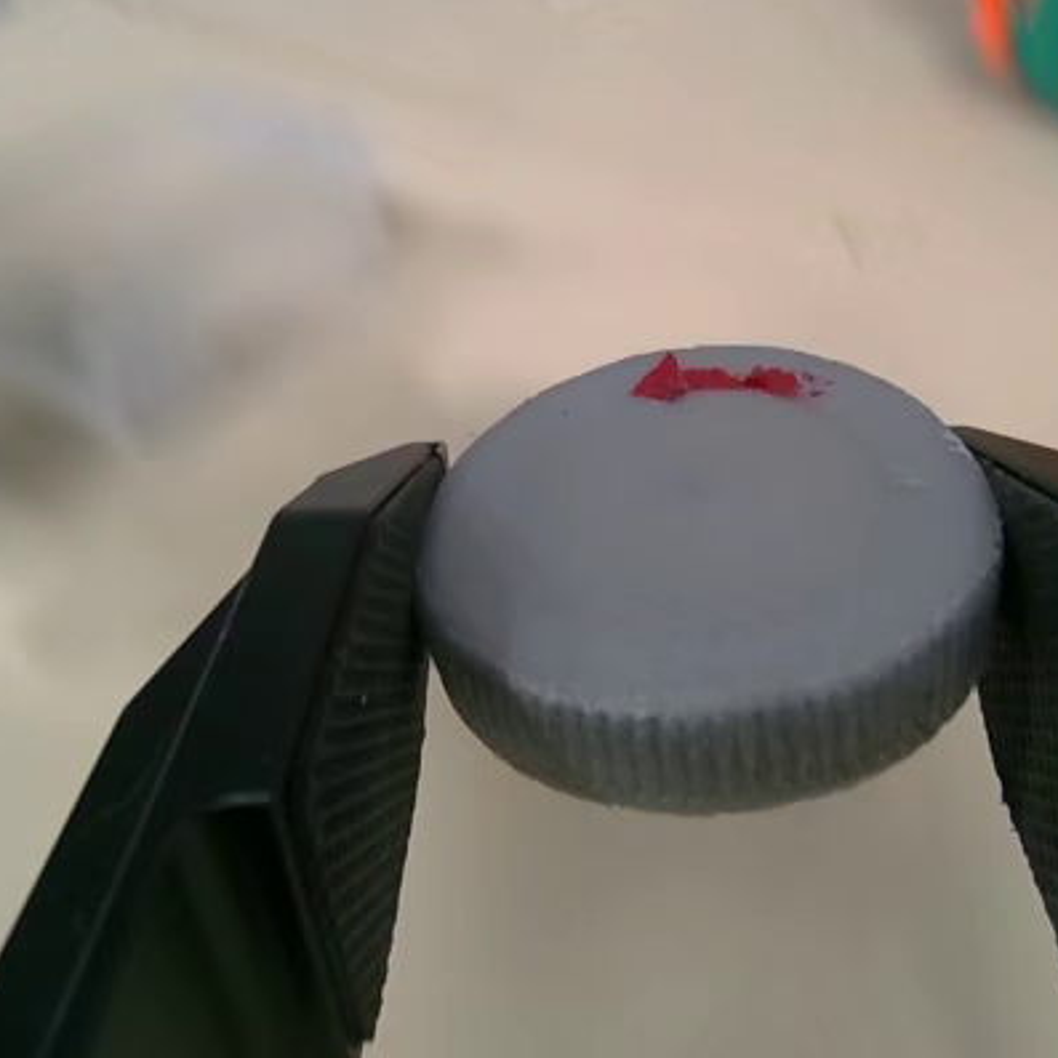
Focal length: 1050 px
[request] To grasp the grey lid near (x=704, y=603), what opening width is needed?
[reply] About 0.045 m.
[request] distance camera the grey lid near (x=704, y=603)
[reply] About 0.075 m.
